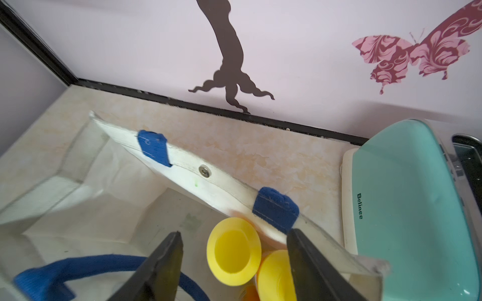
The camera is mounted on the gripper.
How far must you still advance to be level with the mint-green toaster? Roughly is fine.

125 mm.

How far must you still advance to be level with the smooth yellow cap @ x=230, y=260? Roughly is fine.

30 mm.

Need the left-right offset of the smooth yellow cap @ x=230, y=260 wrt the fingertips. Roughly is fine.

5 mm to the left.

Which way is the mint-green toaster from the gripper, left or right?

Right.

